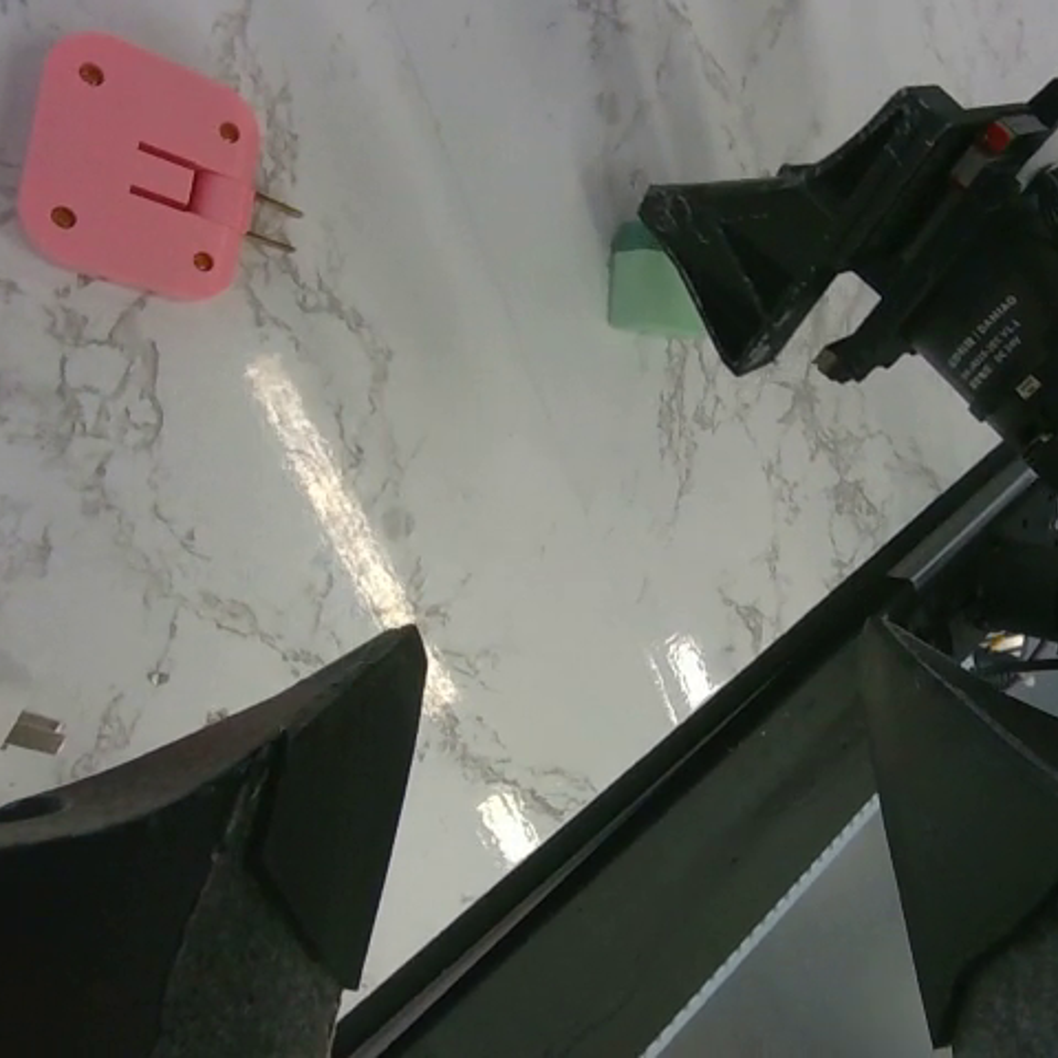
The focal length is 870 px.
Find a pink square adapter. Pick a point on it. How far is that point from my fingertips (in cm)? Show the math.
Where the fingertips would meet: pixel (638, 640), depth ≈ 14.9 cm
Pink square adapter: pixel (137, 197), depth ≈ 24.5 cm
Ahead = object depth - fingertip depth = 24.5 - 14.9 = 9.6 cm
Right of the fingertips ≈ -14.5 cm
Down from the fingertips ≈ -11.5 cm
Distance = √(ahead² + right² + down²) = √(9.6² + (-14.5)² + (-11.5)²) = 20.8 cm
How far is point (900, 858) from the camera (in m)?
0.122
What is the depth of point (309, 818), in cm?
9.7
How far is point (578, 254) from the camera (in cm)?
36.1
